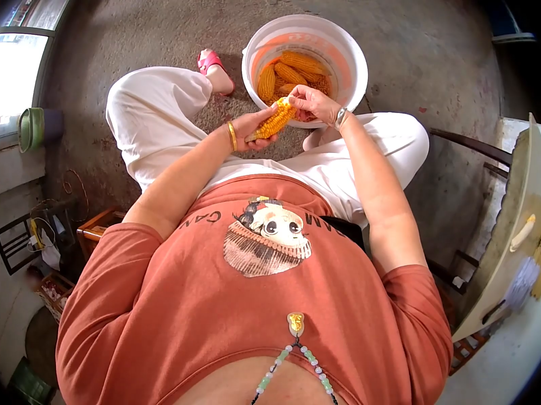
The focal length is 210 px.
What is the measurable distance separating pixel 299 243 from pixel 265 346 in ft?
0.369

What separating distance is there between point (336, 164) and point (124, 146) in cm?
45.1

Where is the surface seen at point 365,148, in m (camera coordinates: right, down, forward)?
(0.176, -0.100, 0.351)

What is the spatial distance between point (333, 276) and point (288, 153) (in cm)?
68.5

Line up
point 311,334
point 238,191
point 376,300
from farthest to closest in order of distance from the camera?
point 238,191
point 376,300
point 311,334

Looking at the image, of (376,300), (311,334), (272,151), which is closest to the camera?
(311,334)

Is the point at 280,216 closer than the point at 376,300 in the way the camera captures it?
No

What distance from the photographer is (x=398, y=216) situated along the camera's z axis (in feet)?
0.987

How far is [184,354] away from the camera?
10.7 cm

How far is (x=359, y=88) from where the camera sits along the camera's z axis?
0.440 metres

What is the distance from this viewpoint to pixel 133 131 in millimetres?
333

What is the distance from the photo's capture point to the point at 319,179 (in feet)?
1.365

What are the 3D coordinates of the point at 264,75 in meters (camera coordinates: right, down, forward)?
(-0.018, -0.429, 0.609)

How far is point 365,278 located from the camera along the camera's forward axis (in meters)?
0.194

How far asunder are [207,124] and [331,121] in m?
0.569

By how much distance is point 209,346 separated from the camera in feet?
0.389

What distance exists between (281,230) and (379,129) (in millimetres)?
327

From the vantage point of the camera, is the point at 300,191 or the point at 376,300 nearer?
the point at 376,300

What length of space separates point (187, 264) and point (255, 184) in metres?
0.180

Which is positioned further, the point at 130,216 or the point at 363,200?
the point at 363,200

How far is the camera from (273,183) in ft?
1.079

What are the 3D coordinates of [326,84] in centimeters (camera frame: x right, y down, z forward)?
(21.0, -43.5, 66.1)

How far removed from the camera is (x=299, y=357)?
129mm
